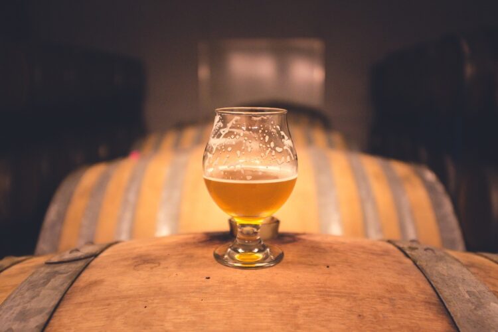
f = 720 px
Estimate depth: the blurred barrel in background near (189, 206).
a) 2.40m
b) 1.48m
b
From this vantage point, how far off is point (2, 95)?
a) 2.86m
b) 1.69m
b
Please report the distance between the lens and point (300, 276).
a) 0.49m
b) 1.02m
b
How far does point (43, 65) lie from the point of view of this shot?
a) 1.85m
b) 7.26m
c) 4.60m
d) 2.92m
a
distance camera point (165, 191)
a) 0.89m
b) 1.53m
b
What's the spatial distance between the blurred barrel in background near (189, 206) and point (165, 191)?
a) 0.04m
b) 0.01m
c) 0.02m
d) 0.08m
d
